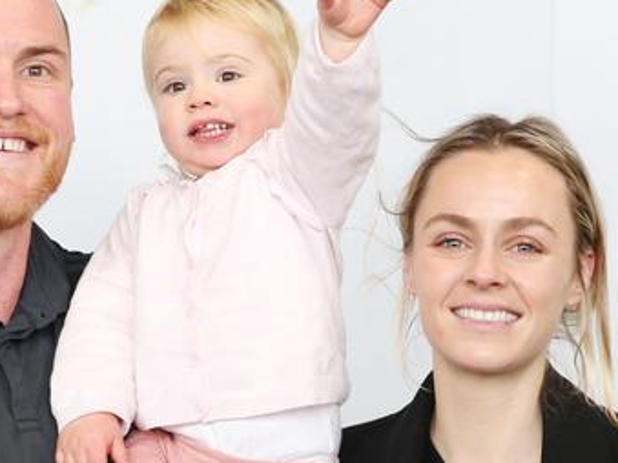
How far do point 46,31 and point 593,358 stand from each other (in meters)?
0.98

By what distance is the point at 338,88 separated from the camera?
7.19 ft

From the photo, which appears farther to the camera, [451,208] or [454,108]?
[454,108]

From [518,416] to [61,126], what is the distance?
2.73ft

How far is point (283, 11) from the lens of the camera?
263 cm

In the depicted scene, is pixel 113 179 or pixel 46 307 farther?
pixel 113 179

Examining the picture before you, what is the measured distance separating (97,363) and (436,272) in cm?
51

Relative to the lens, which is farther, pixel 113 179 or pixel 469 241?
pixel 113 179

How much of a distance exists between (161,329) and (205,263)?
116mm

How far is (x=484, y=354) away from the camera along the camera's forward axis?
2277mm

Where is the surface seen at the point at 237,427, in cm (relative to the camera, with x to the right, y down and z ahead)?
(-10, 28, 232)

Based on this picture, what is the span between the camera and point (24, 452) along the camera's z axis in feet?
7.63

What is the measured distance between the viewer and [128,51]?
3756 mm

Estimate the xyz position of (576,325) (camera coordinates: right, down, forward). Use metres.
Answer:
(0.41, 0.14, 2.51)

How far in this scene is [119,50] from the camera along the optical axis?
12.3ft

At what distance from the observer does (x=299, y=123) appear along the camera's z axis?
227cm

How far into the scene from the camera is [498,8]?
13.2 feet

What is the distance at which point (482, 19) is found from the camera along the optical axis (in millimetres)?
4034

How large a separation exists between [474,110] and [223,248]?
1.74 meters

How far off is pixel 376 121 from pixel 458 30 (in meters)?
1.81

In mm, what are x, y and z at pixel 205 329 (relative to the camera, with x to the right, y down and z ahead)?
(-150, 141, 2359)
